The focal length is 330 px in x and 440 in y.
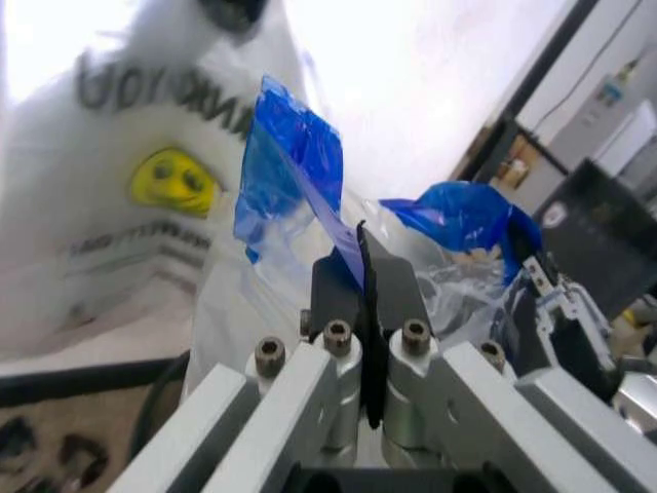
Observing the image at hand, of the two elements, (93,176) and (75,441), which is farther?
(75,441)

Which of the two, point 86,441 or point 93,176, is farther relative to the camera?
point 86,441

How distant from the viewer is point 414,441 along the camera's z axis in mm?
90

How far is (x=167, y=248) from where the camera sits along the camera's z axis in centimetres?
41.5

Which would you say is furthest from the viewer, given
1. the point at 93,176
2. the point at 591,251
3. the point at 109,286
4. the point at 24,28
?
the point at 591,251

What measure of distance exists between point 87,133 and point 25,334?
6.82 inches

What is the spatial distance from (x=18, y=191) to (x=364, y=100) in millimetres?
381

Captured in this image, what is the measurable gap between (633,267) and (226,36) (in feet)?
2.39

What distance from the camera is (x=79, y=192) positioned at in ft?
0.95

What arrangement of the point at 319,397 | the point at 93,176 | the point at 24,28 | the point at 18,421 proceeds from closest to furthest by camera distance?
the point at 319,397, the point at 24,28, the point at 93,176, the point at 18,421

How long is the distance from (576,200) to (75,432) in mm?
934

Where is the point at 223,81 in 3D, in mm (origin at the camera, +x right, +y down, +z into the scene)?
(-104, -125, 337)

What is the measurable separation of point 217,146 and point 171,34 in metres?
0.10

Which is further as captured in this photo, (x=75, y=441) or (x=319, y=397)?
(x=75, y=441)

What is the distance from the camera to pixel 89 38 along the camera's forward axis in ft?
0.77

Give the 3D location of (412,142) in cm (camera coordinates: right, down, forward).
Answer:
(14.6, -13.3, 56.7)

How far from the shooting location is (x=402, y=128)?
0.54 m

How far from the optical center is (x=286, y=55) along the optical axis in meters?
0.34

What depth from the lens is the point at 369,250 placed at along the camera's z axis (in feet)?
0.41

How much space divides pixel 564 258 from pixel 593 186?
115 millimetres

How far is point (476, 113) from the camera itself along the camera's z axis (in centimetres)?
60.7

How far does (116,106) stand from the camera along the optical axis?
0.27 meters

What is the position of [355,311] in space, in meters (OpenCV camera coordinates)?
(0.009, 0.015, 0.101)
